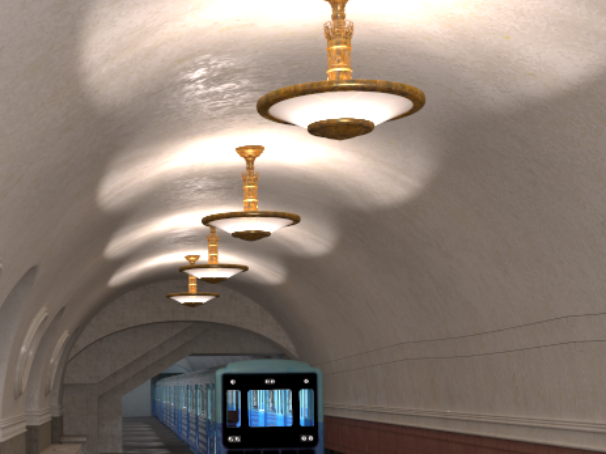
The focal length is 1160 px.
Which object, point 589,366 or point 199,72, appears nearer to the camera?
point 199,72

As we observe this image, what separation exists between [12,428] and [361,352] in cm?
711

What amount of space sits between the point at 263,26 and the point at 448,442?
8.53 m

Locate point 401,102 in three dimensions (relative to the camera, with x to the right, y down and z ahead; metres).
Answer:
(0.56, -0.72, 6.96)

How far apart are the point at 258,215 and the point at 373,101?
4663 mm

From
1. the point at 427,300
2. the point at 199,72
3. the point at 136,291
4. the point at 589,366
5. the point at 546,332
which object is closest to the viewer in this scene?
the point at 199,72

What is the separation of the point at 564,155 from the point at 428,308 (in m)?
6.05

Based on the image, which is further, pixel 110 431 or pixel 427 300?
pixel 110 431

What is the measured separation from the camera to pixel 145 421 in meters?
52.9

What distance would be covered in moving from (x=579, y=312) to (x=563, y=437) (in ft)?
4.80

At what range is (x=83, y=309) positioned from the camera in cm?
2125

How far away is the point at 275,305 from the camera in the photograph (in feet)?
80.6

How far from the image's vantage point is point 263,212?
37.3ft

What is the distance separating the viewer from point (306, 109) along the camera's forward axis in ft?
22.6

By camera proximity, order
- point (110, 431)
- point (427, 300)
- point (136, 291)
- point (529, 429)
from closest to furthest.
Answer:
point (529, 429) → point (427, 300) → point (136, 291) → point (110, 431)

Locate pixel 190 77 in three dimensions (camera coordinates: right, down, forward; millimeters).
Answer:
(-839, -1104, 8695)

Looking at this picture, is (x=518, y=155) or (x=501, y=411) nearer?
(x=518, y=155)

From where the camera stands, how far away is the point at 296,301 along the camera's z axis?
22345 millimetres

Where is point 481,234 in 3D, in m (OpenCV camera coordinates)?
(1.72, 0.09, 11.61)

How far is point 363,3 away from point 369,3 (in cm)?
4

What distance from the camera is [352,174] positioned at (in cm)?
1247

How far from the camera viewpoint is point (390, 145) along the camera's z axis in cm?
1096

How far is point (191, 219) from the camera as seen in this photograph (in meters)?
16.6
